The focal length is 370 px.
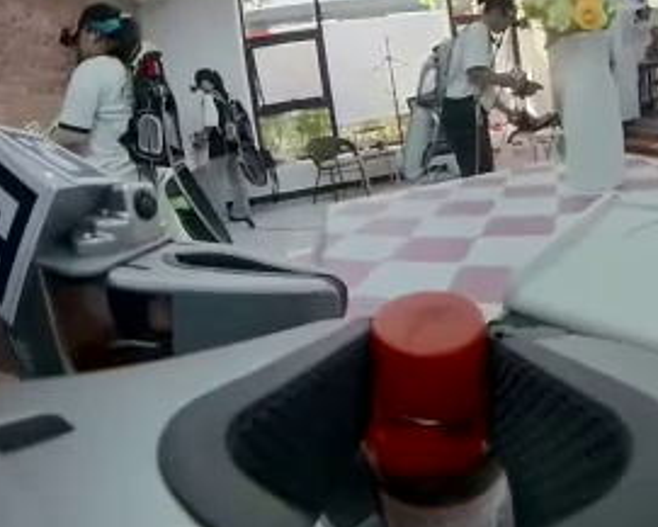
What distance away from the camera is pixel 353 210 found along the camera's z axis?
2.056 ft

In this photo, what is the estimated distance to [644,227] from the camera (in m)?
0.167

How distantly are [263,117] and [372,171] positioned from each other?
1.560 meters

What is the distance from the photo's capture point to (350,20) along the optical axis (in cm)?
377.5

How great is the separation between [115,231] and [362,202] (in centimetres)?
50.4

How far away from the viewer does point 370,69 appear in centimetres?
402.1

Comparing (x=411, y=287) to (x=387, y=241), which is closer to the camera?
(x=411, y=287)

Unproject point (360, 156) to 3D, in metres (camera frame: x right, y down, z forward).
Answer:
(0.324, -1.167, 3.984)

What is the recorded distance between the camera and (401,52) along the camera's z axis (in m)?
3.847

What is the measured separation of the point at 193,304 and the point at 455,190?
1.771 ft

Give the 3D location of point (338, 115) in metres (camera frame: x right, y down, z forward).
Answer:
(0.067, -1.799, 4.326)

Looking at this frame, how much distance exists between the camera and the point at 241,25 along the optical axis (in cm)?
392.8

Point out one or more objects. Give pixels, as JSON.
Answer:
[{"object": "bottle", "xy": [435, 443]}]

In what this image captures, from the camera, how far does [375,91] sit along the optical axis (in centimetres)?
413.5

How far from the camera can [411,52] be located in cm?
382.8

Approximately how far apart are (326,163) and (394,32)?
1.819m

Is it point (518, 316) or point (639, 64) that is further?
point (639, 64)

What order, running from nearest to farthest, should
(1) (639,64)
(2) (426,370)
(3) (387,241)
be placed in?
(2) (426,370)
(3) (387,241)
(1) (639,64)
